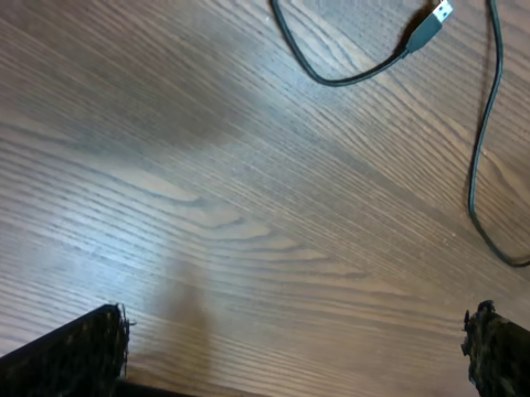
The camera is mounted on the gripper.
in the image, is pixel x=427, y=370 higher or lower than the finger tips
lower
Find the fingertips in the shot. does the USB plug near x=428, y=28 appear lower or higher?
higher
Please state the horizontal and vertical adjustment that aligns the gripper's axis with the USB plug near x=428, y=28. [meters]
right: 0.096, then up: 0.070
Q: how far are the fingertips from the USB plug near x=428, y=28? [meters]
0.255
